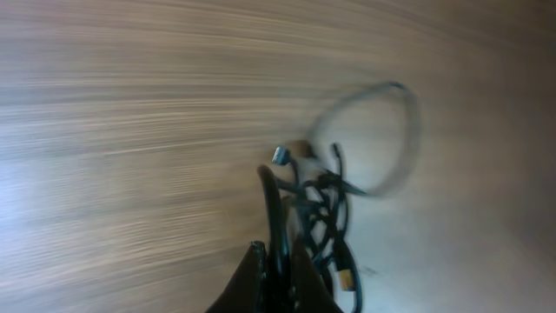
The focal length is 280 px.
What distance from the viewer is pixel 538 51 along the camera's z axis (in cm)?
59.9

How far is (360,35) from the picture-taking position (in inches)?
14.99

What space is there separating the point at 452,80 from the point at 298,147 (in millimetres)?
321

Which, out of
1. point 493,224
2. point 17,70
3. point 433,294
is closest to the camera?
point 17,70

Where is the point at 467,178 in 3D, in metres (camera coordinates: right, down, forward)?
(0.316, 0.036, 0.466)

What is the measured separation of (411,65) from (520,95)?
0.318 m

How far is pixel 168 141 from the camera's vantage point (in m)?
0.266

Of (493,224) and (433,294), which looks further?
(493,224)

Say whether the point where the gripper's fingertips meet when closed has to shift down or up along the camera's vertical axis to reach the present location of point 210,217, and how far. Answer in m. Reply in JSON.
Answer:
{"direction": "down", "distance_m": 0.026}

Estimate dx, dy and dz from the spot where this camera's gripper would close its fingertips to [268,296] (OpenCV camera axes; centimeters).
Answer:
(-0.2, 0.8, -1.2)

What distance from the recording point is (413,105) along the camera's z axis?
16.50 inches

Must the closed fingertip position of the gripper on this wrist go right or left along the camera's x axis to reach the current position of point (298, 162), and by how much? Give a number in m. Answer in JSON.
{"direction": "right", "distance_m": 0.024}

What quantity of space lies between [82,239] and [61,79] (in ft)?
0.441

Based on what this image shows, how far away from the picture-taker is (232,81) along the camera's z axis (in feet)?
0.974

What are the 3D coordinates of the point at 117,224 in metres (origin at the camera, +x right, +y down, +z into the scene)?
(-0.140, 0.059, 0.243)

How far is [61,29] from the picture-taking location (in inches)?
9.21

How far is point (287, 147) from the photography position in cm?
32.1

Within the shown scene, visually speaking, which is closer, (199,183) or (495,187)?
(199,183)

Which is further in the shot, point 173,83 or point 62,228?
point 173,83

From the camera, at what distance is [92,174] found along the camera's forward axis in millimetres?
238

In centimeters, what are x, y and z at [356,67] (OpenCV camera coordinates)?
(10.4, -11.9, 37.4)

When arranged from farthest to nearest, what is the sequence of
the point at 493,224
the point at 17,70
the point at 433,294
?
the point at 493,224 > the point at 433,294 > the point at 17,70

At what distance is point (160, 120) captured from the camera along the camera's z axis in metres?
0.264

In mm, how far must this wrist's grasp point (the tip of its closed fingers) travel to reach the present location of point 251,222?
206

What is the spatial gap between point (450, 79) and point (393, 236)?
280mm

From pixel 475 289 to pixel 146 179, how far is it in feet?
1.736
